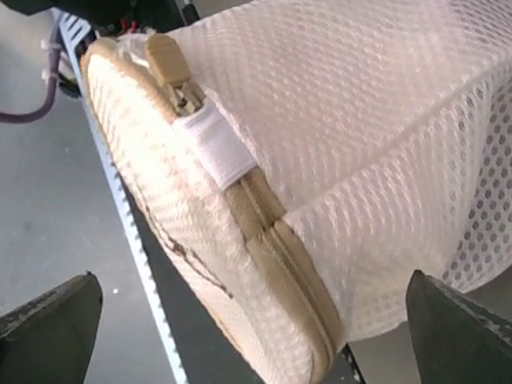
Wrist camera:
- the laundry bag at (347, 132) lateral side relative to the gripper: right
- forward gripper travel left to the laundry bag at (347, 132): 4.8 centimeters
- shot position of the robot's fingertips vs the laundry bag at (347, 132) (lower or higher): lower
